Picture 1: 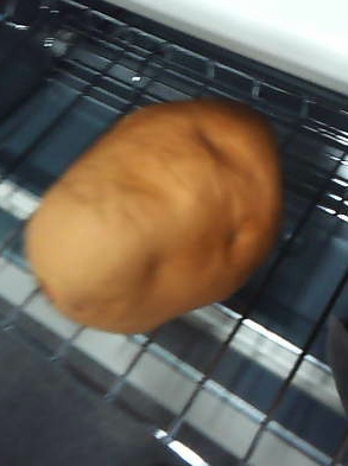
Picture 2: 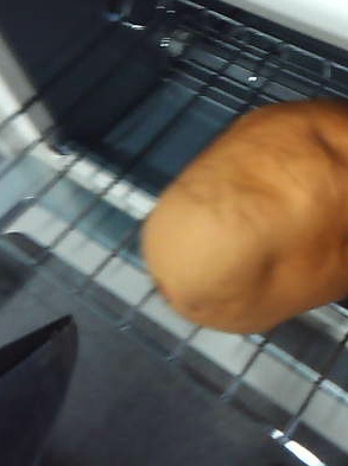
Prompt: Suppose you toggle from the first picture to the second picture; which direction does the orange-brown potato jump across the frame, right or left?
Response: right

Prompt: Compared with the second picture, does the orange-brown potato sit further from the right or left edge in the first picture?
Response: right

